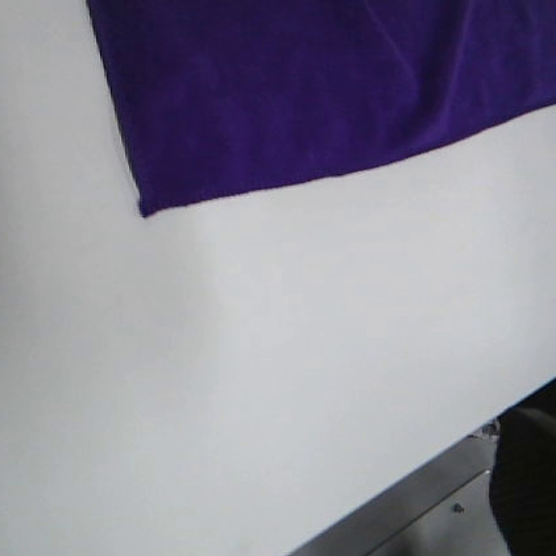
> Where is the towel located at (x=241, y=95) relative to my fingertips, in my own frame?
0.2 inches right, 1.9 inches up and 8.1 inches forward
